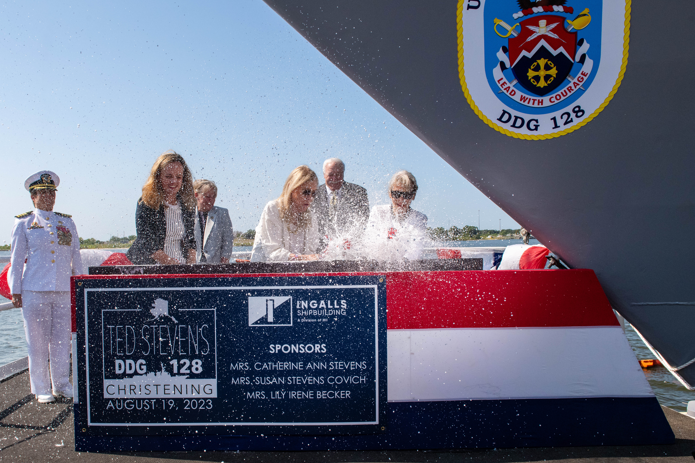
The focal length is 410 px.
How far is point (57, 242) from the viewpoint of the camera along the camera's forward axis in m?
3.15

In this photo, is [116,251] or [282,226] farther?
[116,251]

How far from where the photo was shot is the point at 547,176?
2.22 metres

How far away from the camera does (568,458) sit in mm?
1933

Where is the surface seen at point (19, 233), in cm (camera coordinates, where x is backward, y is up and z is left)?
(-305, -1, 251)

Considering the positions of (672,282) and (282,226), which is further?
(282,226)

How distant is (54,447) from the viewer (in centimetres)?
205

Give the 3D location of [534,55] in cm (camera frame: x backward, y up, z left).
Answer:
(-220, 91, -97)

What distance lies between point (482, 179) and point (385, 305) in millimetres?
876

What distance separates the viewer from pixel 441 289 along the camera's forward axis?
2126mm

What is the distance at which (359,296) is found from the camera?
2.04m

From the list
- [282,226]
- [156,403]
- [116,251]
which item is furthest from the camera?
[116,251]

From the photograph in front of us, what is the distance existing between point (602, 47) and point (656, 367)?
4.54 metres

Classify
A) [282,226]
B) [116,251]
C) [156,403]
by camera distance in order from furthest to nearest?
1. [116,251]
2. [282,226]
3. [156,403]

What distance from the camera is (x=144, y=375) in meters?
1.99

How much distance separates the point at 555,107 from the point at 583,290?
96cm

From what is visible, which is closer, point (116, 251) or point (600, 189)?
point (600, 189)

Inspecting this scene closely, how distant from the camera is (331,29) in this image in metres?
2.16

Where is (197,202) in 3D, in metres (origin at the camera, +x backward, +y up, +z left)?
(-3.43, 0.25, 1.27)

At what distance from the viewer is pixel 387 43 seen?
85.6 inches

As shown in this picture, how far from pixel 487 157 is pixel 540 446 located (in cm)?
148

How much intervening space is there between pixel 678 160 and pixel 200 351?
258cm

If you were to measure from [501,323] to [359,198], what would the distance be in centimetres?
156
